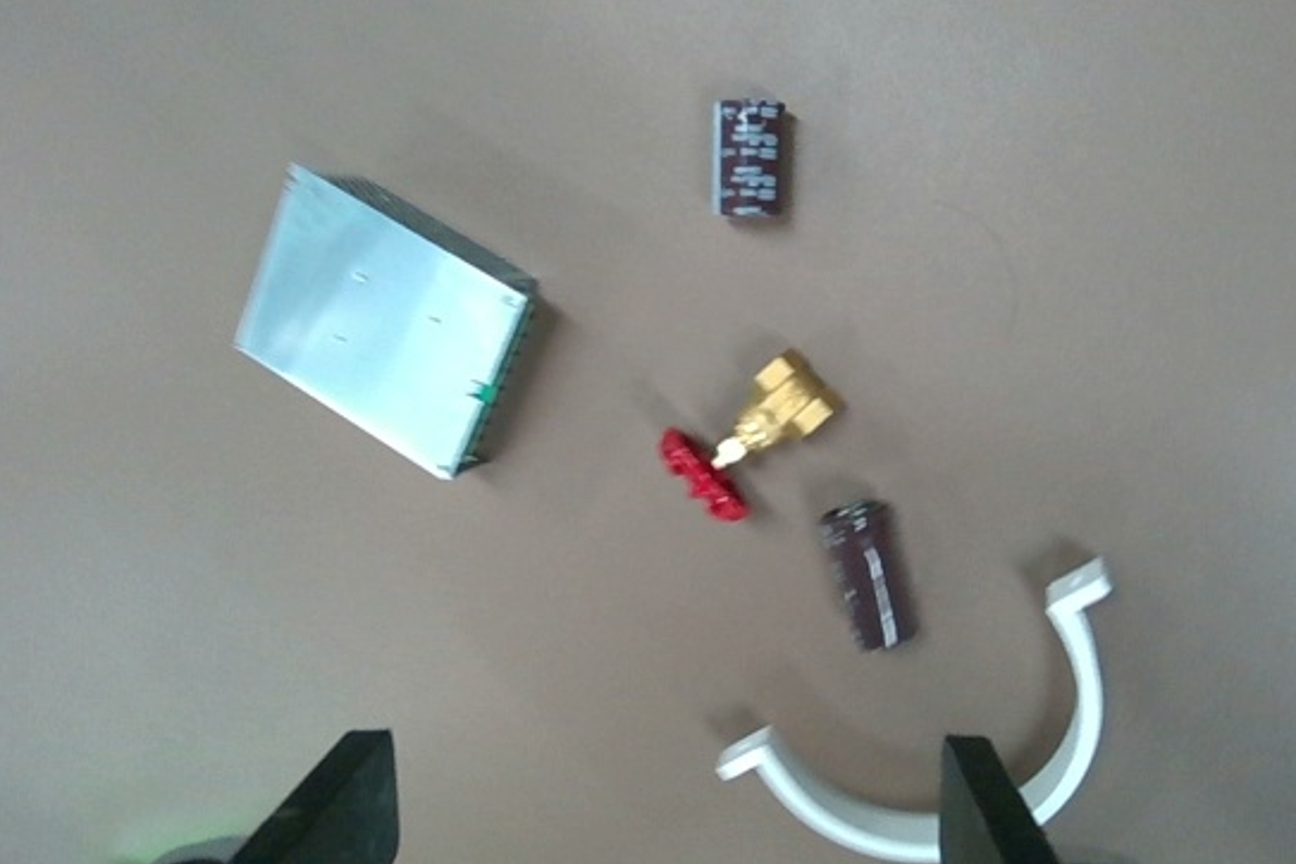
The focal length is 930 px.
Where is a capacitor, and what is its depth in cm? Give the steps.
Pixel: (865, 571)
Opposite edges: (851, 505), (886, 647)
Apparent span = √((886 − 851)² + (647 − 505)²) = 146 px
True span ≈ 6.4 cm
Distance from the camera = focal length × true span / apparent span = 930 × 6.4 / 146 = 40.8 cm
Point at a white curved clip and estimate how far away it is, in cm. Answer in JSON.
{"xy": [1082, 717], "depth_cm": 38.9}
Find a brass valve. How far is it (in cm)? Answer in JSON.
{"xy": [753, 435], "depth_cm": 40.2}
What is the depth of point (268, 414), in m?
0.498
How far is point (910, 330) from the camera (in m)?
0.400
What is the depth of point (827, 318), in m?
0.408
